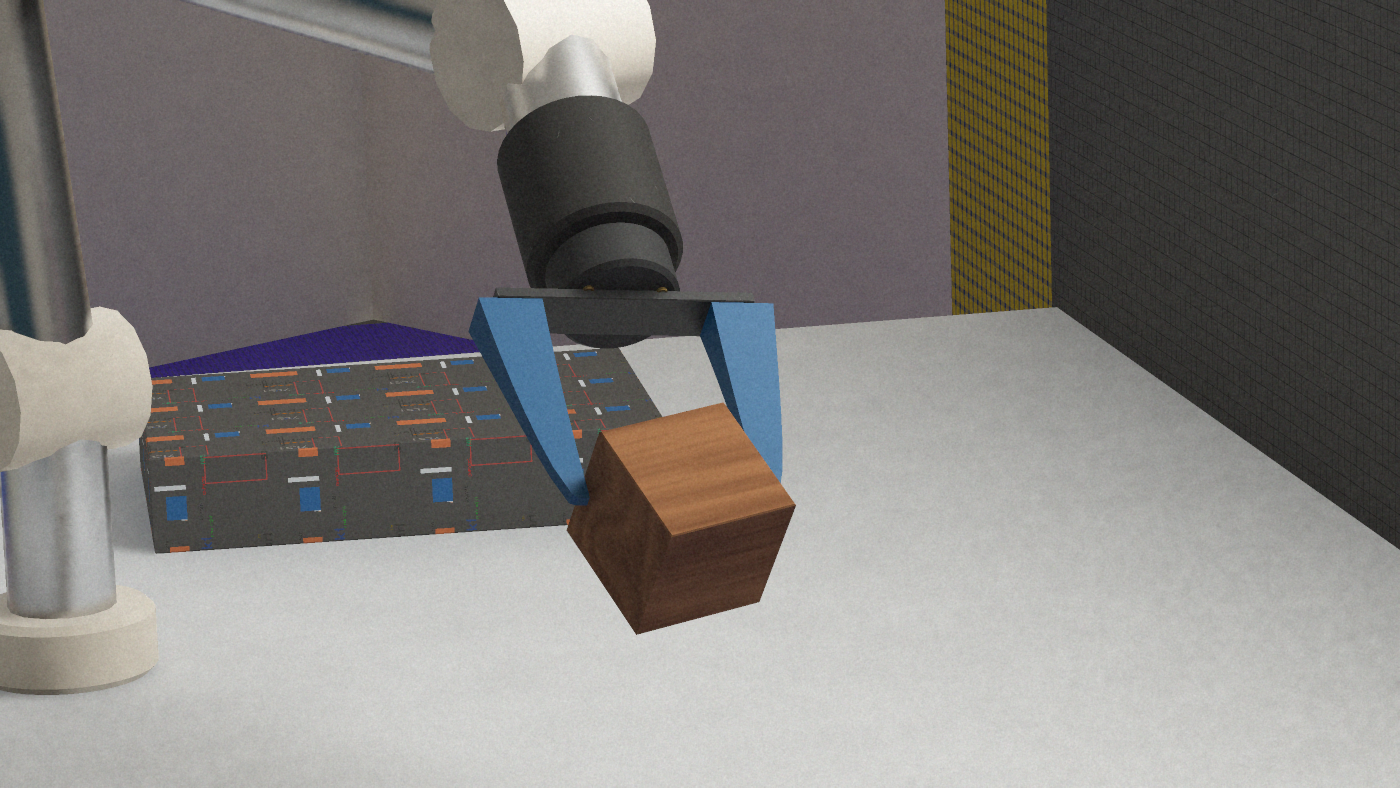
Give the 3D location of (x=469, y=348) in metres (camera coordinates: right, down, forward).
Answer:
(-0.343, -0.068, 7.450)

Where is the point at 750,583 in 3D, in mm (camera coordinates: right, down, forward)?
(21, 81, 2129)

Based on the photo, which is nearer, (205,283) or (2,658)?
(2,658)

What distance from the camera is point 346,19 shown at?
234.5 cm

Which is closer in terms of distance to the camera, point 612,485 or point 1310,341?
point 612,485

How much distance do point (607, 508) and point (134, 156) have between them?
528.8 centimetres

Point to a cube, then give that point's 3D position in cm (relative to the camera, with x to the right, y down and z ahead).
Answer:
(680, 517), at (-0.8, 5.1, 207.9)

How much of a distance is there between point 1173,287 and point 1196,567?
42.5cm

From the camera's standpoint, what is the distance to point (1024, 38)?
4322 millimetres

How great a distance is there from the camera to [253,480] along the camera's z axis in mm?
2767

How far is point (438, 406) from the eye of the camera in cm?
285.8

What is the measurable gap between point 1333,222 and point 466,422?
1.628 feet

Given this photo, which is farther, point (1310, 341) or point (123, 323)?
point (1310, 341)

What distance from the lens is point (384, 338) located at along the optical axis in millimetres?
7540

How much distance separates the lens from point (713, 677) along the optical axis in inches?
98.10

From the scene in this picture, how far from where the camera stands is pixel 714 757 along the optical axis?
235.9 centimetres

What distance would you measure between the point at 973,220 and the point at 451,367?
1641 mm

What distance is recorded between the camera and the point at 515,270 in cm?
740.5
